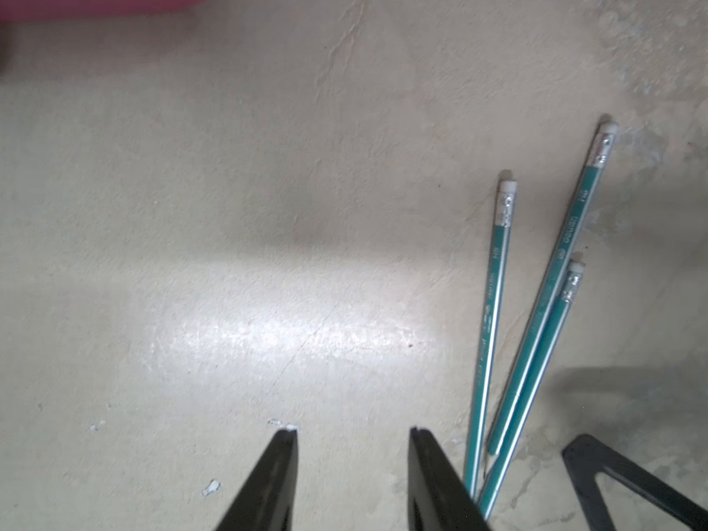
- How far does the teal pencil located at column 603, row 140 sit to either side of the jaws?
A: 0.11m left B: 0.11m right
- B
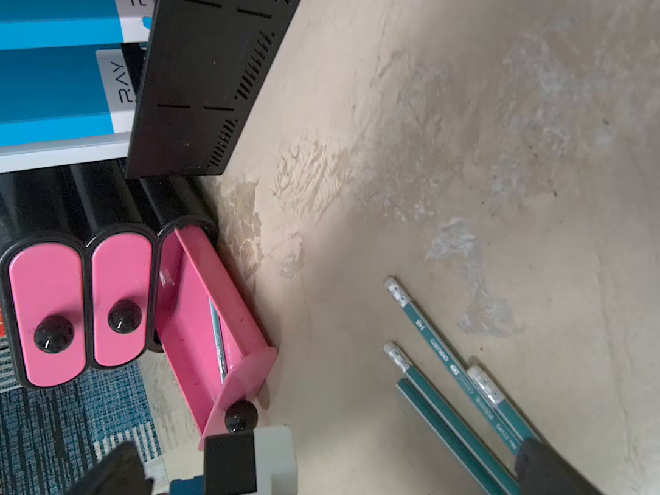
- How far does the teal pencil located at column 399, row 296 sit to either side of the jaws?
A: 0.04m left B: 0.04m right
- B
